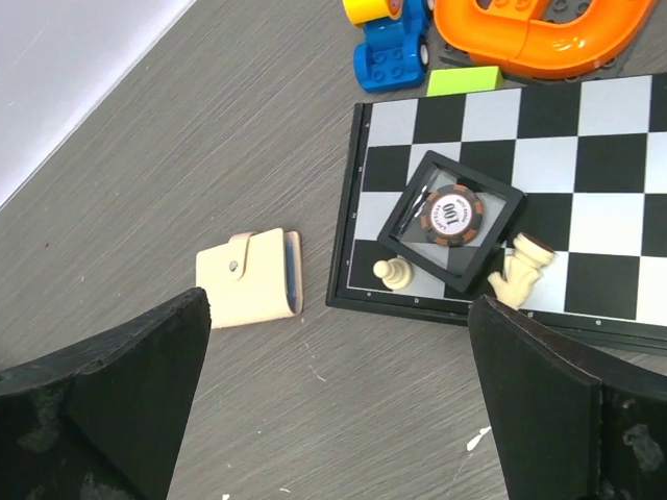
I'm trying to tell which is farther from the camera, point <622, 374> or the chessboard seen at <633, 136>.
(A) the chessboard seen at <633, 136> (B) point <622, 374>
A
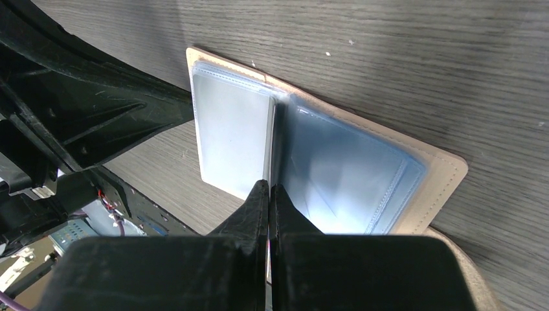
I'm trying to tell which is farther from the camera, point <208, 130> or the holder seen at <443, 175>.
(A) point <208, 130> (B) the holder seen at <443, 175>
A
